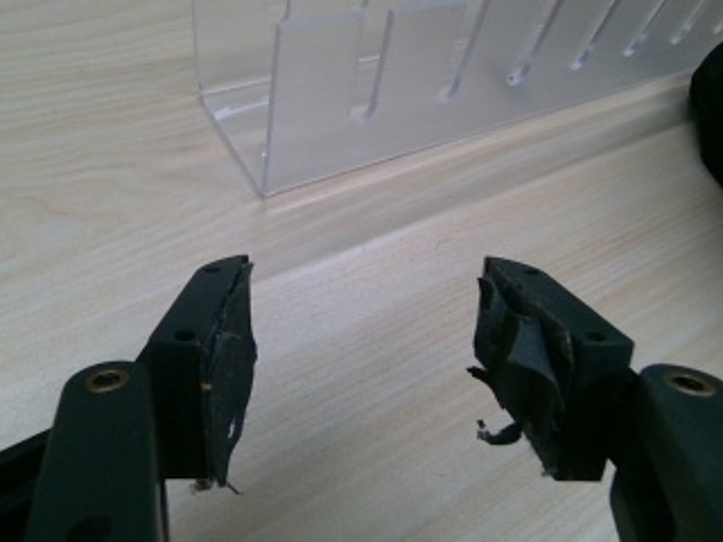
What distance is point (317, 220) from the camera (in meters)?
0.186

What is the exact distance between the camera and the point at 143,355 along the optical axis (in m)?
0.072

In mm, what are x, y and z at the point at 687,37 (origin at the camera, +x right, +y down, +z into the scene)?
(170, -122, 267)

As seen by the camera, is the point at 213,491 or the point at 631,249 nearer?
the point at 213,491

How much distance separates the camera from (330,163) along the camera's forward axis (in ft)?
0.624

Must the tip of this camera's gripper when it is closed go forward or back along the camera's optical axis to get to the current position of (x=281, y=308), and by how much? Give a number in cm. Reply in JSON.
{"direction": "forward", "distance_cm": 4.7}

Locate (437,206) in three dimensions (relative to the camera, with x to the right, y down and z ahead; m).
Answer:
(0.030, -0.026, 0.203)

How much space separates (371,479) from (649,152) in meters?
0.220

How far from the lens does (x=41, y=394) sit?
0.425ft

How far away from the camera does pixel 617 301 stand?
0.641 feet

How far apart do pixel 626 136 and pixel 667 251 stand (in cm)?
7.5

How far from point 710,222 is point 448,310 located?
0.480ft

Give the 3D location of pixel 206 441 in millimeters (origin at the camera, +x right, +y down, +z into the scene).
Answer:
(-24, 26, 74)

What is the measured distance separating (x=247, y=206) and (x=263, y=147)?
0.032m

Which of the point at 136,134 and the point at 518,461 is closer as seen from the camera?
the point at 518,461

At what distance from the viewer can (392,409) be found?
0.150 metres

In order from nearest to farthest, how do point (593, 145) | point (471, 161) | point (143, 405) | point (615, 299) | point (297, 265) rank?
point (143, 405) → point (297, 265) → point (615, 299) → point (471, 161) → point (593, 145)

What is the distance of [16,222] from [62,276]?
0.029 meters

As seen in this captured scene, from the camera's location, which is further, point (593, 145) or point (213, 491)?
point (593, 145)

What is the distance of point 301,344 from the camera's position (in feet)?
0.511

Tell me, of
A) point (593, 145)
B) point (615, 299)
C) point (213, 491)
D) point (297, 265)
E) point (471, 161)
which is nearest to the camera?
point (213, 491)

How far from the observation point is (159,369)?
7.1cm

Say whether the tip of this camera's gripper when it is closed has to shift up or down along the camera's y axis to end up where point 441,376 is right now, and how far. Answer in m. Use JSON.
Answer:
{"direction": "down", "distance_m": 0.026}

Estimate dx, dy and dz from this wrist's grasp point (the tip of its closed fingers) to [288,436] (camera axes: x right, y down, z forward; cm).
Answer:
(-2.2, 4.0, 2.5)

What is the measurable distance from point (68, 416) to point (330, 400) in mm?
94

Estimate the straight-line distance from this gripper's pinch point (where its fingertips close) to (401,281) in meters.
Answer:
0.066

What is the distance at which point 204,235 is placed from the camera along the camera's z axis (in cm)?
17.1
